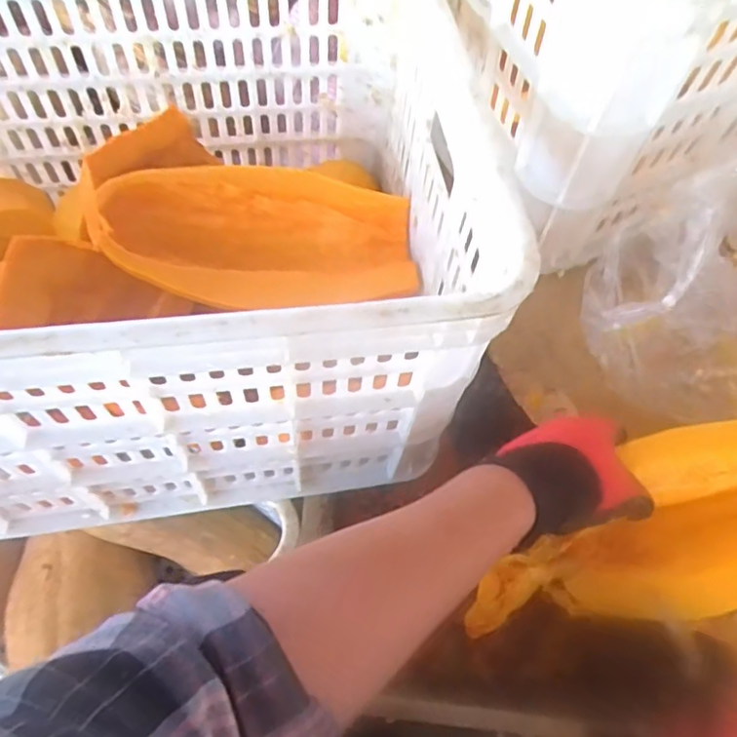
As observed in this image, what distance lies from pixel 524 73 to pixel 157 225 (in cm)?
30.6

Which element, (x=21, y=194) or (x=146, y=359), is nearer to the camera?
(x=146, y=359)

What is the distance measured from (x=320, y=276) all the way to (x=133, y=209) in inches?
6.26

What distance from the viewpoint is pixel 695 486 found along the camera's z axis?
0.45m

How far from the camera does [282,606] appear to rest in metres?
0.27

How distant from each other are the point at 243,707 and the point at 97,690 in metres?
0.06

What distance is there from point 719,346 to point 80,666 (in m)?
0.52

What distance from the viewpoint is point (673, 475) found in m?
0.45

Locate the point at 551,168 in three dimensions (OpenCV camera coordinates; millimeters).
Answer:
(136, -149, 453)

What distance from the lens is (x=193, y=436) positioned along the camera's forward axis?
419 mm

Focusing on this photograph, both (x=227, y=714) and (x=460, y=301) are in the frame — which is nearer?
(x=227, y=714)

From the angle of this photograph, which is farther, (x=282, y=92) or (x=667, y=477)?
(x=282, y=92)

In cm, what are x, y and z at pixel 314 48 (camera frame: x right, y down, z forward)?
(-4.7, -28.1, 53.3)

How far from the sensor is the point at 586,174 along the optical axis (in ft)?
1.46

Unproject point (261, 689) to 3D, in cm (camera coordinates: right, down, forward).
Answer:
(-4.4, 13.1, 24.9)

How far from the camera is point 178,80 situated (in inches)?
21.05

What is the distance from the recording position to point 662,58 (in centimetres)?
34.8

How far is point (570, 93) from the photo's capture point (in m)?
0.39

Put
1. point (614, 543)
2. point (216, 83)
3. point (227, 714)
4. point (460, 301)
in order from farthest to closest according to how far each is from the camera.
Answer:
point (216, 83), point (614, 543), point (460, 301), point (227, 714)

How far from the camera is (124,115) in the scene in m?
0.55

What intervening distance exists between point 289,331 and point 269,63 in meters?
0.35

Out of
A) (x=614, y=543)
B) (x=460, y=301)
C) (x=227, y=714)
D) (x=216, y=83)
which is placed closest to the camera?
(x=227, y=714)

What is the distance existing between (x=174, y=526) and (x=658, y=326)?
1.766 ft
